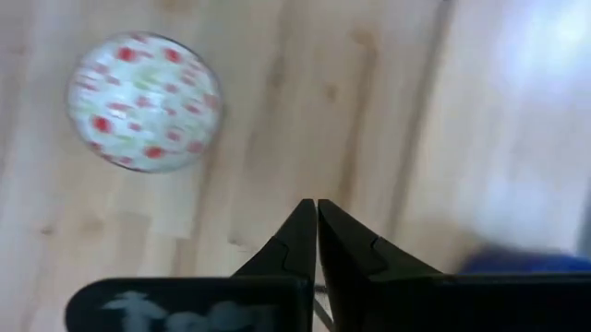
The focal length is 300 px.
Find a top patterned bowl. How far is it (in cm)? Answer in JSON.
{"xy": [144, 100], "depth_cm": 30.4}
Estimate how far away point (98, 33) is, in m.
0.296
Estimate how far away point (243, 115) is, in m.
0.340
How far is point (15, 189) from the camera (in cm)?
28.8
